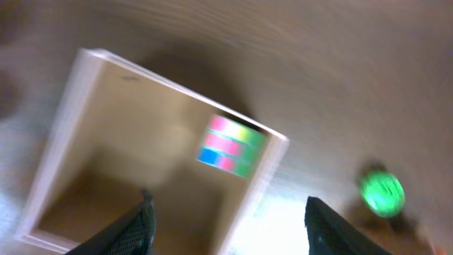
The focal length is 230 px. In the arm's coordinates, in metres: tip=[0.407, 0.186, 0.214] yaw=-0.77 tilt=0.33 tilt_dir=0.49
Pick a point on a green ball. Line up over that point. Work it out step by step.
Green ball: at (381, 188)
Where the gripper would land: (209, 140)
Gap right in the image ≈ 0.246 m
Gap up in the image ≈ -0.077 m
Image right, in the arm's axes = (cos(yaw), sin(yaw)) = (cos(-0.77), sin(-0.77)) = (0.718, -0.696)
Image up, in the arm's axes = (-sin(yaw), cos(yaw)) = (0.696, 0.718)
Move = gap right * image right + gap up * image up = 0.246 * (0.718, -0.696) + (-0.077) * (0.696, 0.718) = (0.123, -0.227) m
New position = tip + move = (0.407, 0.186) + (0.123, -0.227) = (0.530, -0.041) m
Distance to move = sqrt(0.123^2 + (-0.227)^2) = 0.258 m
Lined up already (within 0.02 m)? 0.258 >= 0.02, so no
